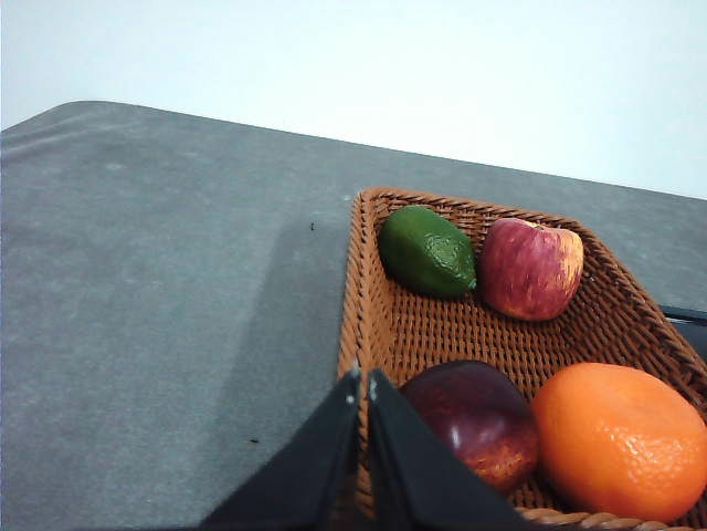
[request] Work out how far the point at <168, 40> is from the camera's viewpoint.
[reply] 65.0 cm
[request] Depth estimate for the point at <66, 89>, please.
[reply] 68.0 cm
[request] how far is it the point at <491, 62> to the point at <168, 40>
[reply] 42.0 cm
[request] please estimate depth for the point at <658, 462>
[reply] 20.3 cm
[request] How far off is the point at <474, 30> from whoever took this picture?
[reply] 64.5 cm
[request] As seen in the photo, which lies farther from the camera: the point at <667, 462> or the point at <245, 311>?
[reply] the point at <245, 311>
[request] Please determine how far apart the point at <66, 89> and the point at <667, 462> are.
[reply] 77.8 cm
